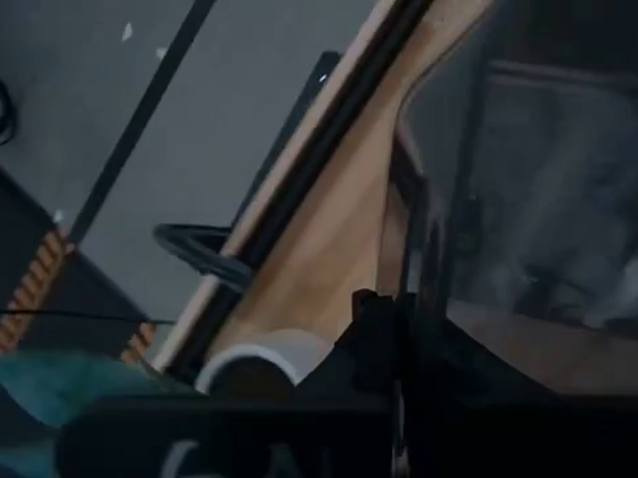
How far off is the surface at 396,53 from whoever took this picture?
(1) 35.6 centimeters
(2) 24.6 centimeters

1

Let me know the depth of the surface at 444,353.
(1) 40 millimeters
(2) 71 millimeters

2

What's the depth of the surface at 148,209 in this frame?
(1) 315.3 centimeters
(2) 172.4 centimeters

2

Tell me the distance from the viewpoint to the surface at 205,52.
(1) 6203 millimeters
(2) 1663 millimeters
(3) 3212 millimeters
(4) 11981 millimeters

2

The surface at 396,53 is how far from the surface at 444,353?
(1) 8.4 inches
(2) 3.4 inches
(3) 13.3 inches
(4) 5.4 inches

3

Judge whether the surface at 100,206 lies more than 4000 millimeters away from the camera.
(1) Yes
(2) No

2

